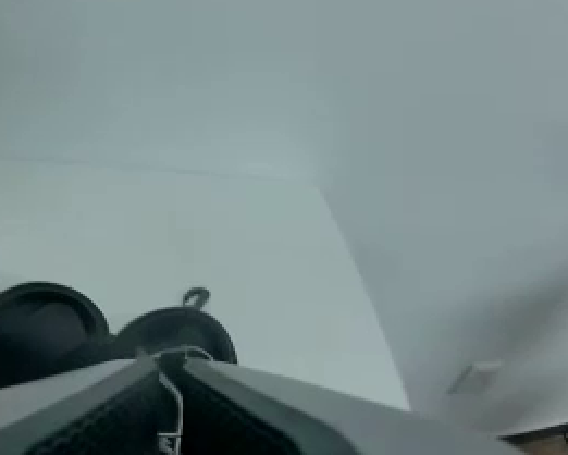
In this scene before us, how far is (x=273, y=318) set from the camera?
270 mm

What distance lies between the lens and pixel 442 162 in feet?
1.322

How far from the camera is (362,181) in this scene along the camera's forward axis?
409 millimetres

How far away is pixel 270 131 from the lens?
0.367 metres

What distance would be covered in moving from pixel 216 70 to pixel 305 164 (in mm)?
148

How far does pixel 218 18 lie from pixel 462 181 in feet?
1.138

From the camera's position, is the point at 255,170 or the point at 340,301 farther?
the point at 255,170

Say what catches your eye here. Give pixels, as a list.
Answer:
- case [14, 318]

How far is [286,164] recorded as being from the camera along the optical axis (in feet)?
1.276

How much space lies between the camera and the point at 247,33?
0.307m

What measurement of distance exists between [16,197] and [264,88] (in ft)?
1.023

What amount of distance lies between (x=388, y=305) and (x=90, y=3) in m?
0.571

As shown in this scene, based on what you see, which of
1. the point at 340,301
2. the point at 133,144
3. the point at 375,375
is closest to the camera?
the point at 375,375

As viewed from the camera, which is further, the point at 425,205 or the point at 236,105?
the point at 425,205

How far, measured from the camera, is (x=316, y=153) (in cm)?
38.5

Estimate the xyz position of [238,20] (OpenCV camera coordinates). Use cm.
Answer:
(-3.6, -21.0, 29.9)

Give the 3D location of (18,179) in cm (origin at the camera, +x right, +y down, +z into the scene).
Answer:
(-32.3, -5.8, 31.4)

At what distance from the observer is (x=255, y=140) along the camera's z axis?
1.216 ft
